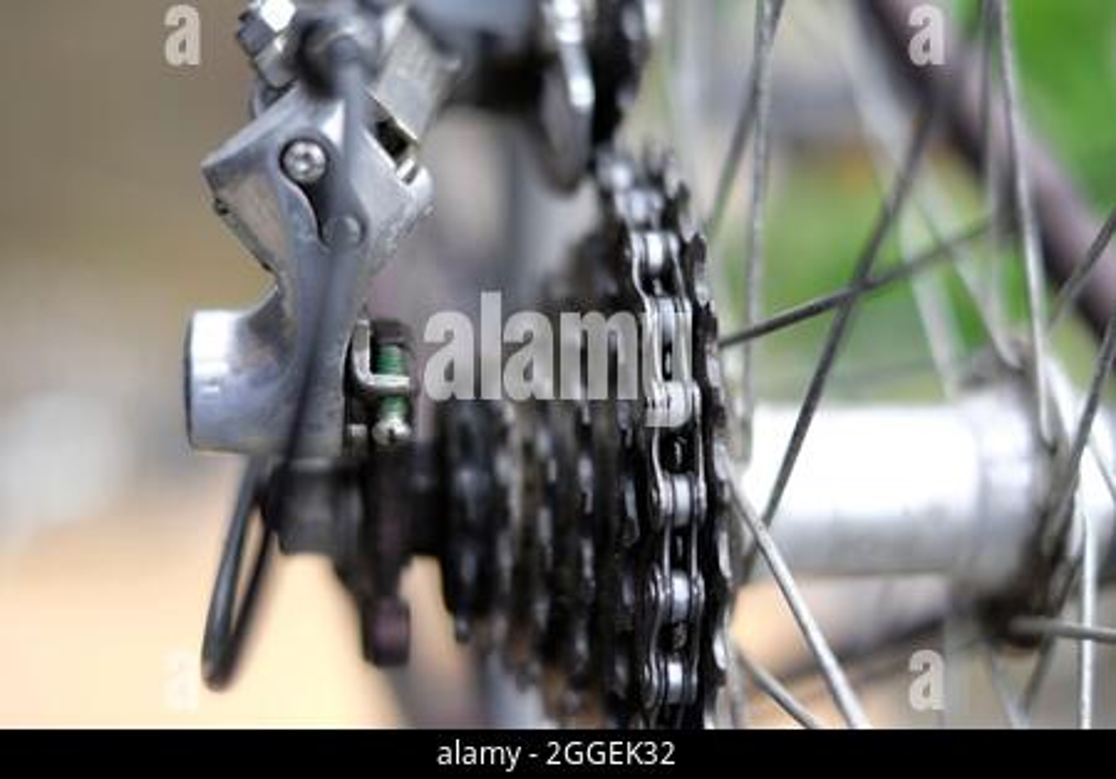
Question: Depth estimate for the wheel spoke near (846,313), please.
Answer: 38.2 centimeters

Question: Does the camera see the point at (499,418) from a shorter distance than the point at (336,35)? Yes or no?
Answer: no

Question: Depth to the green screw near (393,403), please.
Answer: 36.3 centimeters

